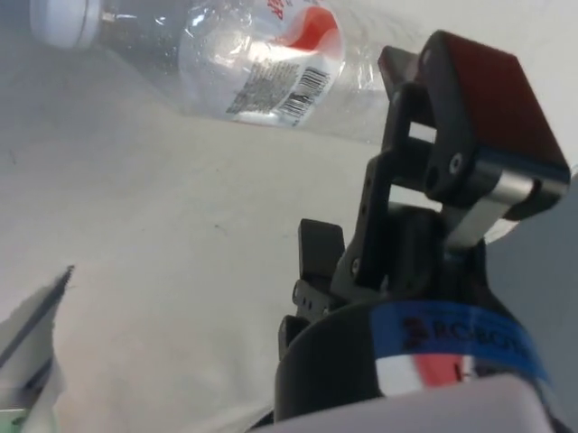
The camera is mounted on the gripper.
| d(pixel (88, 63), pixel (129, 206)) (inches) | 4.2 |
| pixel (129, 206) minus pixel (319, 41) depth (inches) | 4.2 |
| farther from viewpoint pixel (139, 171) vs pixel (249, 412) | pixel (249, 412) |
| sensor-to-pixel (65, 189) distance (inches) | 12.5 |
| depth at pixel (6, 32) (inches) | 9.3 |
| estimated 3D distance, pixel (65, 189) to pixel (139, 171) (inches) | 1.7 |
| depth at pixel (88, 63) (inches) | 10.4 |
